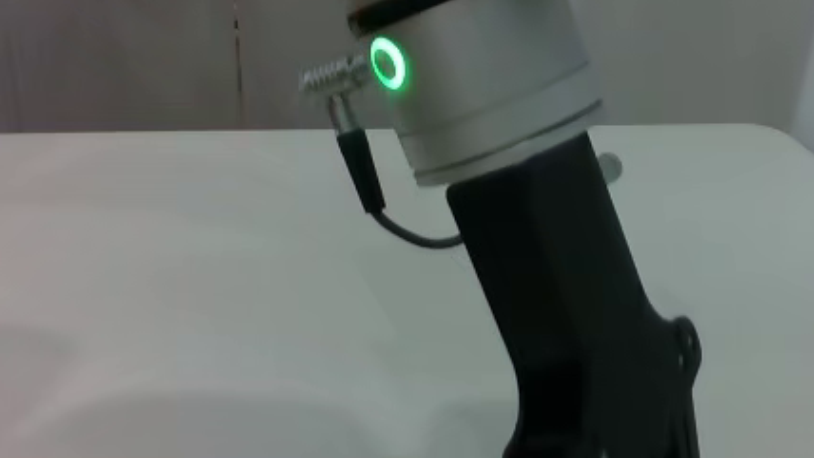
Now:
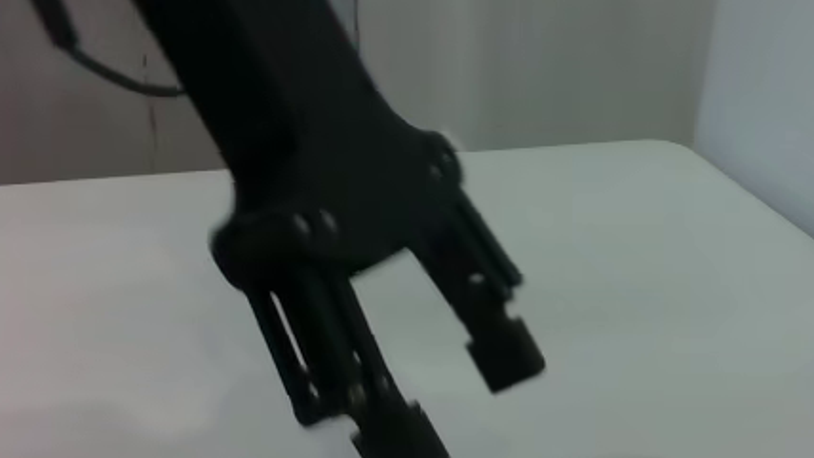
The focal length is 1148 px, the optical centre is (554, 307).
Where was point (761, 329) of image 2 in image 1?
out of view
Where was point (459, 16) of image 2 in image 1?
out of view
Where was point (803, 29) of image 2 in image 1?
out of view
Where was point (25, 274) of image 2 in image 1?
[122, 219]
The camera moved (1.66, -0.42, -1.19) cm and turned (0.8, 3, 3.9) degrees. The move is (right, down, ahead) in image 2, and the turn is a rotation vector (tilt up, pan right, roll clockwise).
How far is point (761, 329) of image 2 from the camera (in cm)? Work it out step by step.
In image 1: out of view, so can't triangulate
Depth by eye ≈ 61.2 cm
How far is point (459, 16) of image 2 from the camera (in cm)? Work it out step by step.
In image 1: out of view, so can't triangulate
Depth by eye ≈ 122.7 cm
